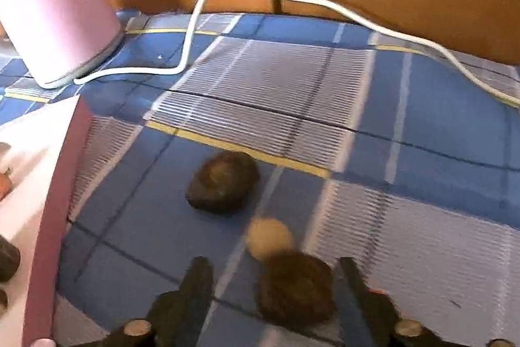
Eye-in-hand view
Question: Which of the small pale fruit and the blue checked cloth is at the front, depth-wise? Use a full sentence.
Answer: Of the small pale fruit and the blue checked cloth, the shallower in depth is the small pale fruit.

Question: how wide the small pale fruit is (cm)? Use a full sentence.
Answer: The real-world width of the small pale fruit is close to 2.5 centimeters.

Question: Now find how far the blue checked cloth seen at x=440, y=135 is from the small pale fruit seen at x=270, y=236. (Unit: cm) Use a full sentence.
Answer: The vector from the small pale fruit to the blue checked cloth has a length of 15.9 centimeters.

